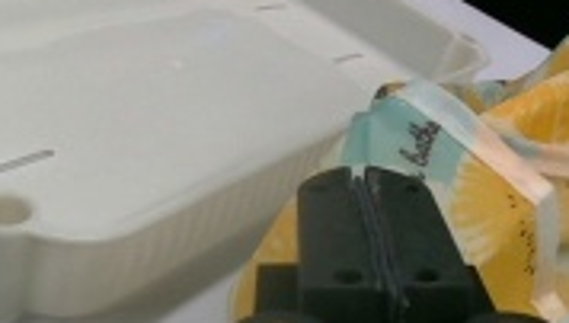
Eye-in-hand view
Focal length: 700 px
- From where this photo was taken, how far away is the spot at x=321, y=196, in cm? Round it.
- Close to 10 cm.
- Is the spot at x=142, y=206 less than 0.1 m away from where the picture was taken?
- no
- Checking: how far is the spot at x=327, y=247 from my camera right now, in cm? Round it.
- Depth: 9 cm.
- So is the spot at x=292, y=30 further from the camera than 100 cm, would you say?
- no
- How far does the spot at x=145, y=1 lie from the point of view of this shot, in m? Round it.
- Maybe 0.39 m.
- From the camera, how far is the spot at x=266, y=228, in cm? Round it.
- It's about 26 cm away.
